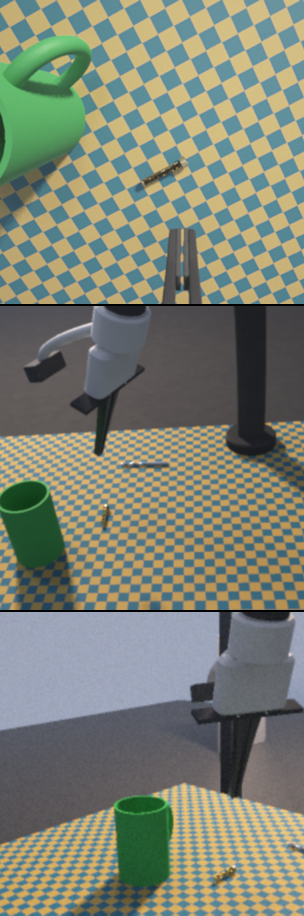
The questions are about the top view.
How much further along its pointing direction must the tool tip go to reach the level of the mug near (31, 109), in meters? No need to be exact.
0.05
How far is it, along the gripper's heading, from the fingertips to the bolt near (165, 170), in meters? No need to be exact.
0.10
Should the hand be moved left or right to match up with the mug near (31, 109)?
left
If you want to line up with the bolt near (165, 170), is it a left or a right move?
left
